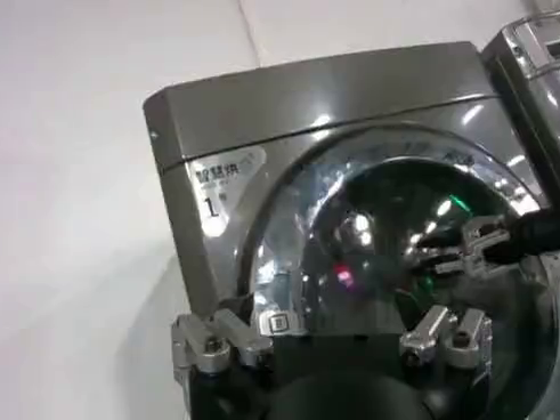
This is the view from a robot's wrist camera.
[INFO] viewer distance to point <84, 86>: 136.8 centimeters
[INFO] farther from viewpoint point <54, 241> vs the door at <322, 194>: point <54, 241>
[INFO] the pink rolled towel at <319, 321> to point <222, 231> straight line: no pink rolled towel in this image
